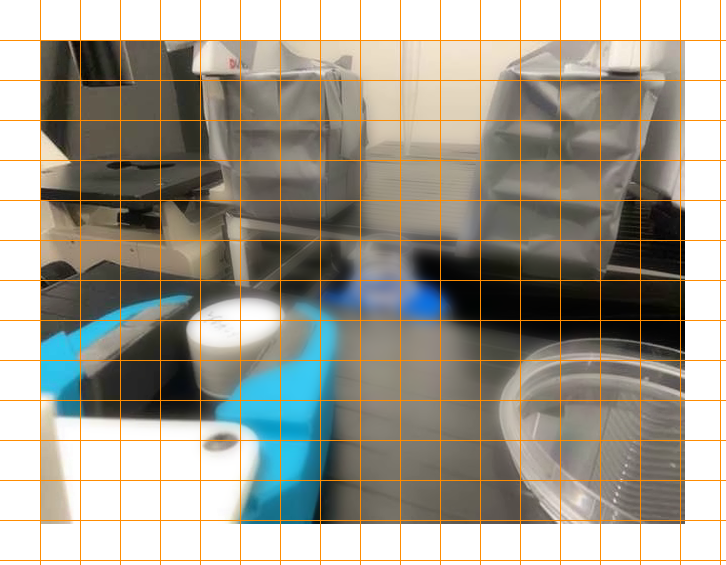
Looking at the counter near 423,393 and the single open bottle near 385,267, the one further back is the single open bottle.
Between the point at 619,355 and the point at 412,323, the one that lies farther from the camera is the point at 412,323.
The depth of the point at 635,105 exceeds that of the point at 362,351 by 4.2 cm.
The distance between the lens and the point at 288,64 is 37.9 cm.
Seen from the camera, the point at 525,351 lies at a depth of 19.9 cm.
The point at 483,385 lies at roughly 17.7 cm from the camera.
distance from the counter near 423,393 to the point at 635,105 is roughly 20.0 cm
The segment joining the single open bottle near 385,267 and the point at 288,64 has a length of 23.0 cm.
